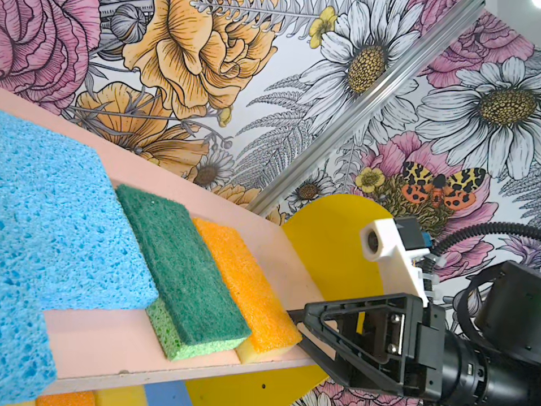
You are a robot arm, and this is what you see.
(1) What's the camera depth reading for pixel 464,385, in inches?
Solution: From the lens, pixel 464,385 is about 12.0 inches away.
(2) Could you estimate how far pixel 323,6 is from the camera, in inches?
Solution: From where the picture was taken, pixel 323,6 is about 27.4 inches away.
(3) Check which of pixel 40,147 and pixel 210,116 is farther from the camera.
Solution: Depth comparison of pixel 40,147 and pixel 210,116: the farther is pixel 210,116.
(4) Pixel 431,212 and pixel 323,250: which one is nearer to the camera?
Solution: Between pixel 431,212 and pixel 323,250, the one that comes first in depth is pixel 323,250.
